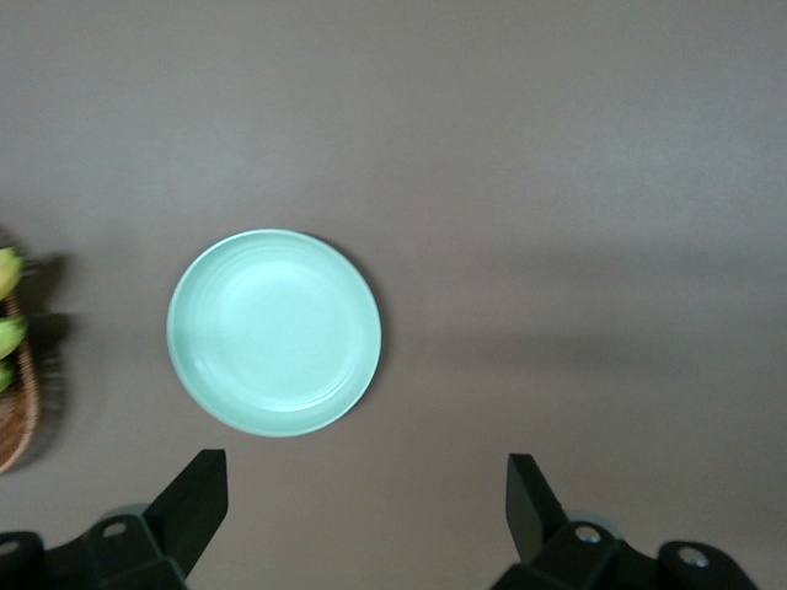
Measured from the camera, the mint-green plate is 18 inches away.
The breadth of the mint-green plate is about 8 inches.
